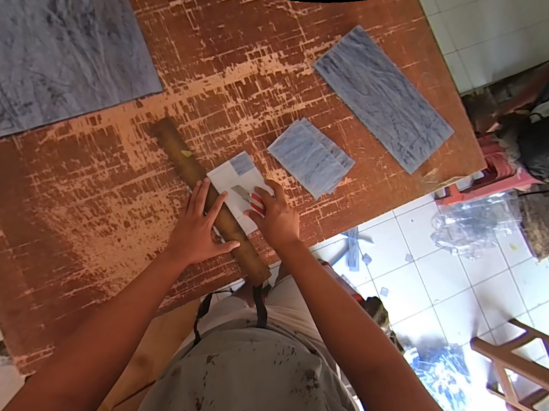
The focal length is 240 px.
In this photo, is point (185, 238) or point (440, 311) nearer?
point (185, 238)

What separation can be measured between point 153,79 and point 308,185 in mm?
440

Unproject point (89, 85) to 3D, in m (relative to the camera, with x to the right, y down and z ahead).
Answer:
(-0.416, -0.269, 0.544)

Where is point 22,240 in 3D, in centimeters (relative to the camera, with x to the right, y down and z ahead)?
(-54.1, 7.5, 51.9)

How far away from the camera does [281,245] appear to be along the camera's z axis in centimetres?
48.4

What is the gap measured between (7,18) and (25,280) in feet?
1.90

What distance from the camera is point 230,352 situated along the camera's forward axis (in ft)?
1.06

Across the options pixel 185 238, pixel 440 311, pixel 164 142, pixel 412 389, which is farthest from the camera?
pixel 440 311

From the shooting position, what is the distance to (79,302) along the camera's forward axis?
532 millimetres

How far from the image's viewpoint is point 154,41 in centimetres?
57.4

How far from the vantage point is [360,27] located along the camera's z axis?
626 mm

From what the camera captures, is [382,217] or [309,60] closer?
[309,60]

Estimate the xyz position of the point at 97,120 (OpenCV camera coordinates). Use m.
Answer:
(-0.402, -0.193, 0.550)

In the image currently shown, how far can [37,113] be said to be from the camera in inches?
20.79

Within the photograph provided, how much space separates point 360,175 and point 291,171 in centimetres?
18.2

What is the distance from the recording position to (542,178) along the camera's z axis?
41.29 inches

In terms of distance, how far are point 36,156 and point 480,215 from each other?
219.9 cm

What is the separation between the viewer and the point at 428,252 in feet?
5.22

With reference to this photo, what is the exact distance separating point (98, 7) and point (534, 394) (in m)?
2.79

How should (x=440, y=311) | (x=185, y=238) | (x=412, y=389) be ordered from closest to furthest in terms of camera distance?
(x=412, y=389) → (x=185, y=238) → (x=440, y=311)

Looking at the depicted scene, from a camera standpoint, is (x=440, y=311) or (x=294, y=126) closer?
(x=294, y=126)

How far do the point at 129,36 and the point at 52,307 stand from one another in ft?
2.06

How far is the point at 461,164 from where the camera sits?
2.123 ft
